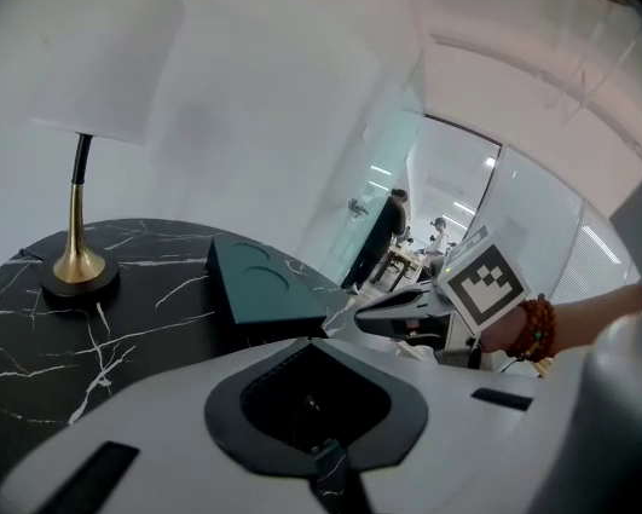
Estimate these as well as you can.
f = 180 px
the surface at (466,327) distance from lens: 138 mm
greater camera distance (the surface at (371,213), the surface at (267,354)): the surface at (371,213)
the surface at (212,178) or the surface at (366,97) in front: the surface at (212,178)
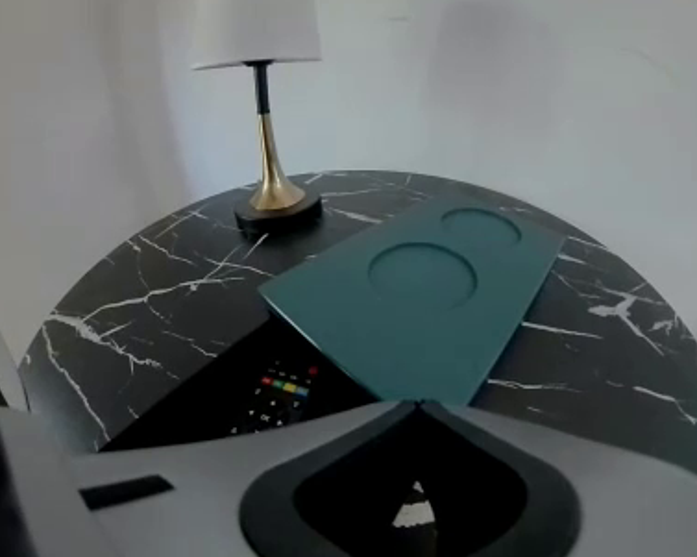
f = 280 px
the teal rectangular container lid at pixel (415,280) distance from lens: 192 mm
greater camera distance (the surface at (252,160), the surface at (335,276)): the surface at (252,160)
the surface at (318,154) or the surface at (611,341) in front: the surface at (611,341)
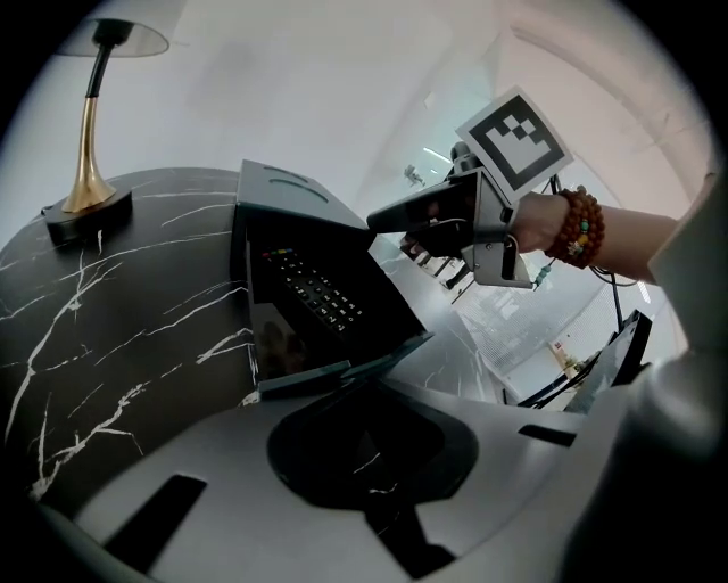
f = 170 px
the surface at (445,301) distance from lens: 369 mm
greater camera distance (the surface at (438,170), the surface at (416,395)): the surface at (438,170)
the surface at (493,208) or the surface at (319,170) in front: the surface at (493,208)
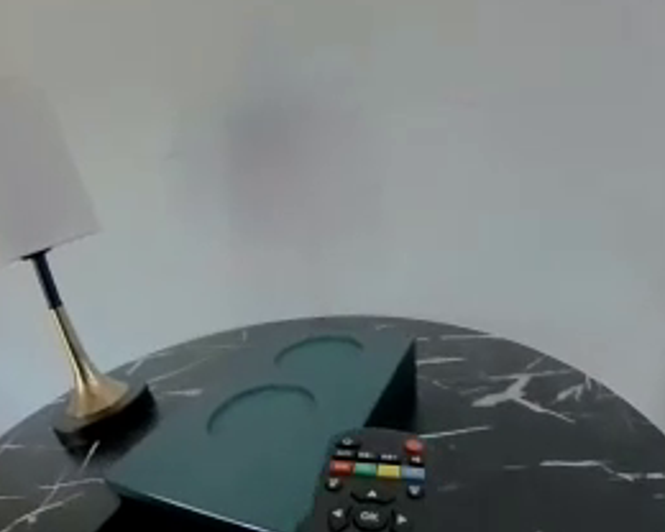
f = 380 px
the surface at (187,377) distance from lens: 494 mm
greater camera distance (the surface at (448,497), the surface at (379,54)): the surface at (379,54)
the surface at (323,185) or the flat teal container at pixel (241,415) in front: the flat teal container at pixel (241,415)
